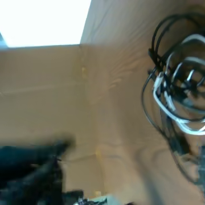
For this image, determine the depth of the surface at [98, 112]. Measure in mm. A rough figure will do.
857

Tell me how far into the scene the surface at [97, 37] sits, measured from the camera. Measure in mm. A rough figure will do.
682

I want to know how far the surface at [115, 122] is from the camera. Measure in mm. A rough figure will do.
637

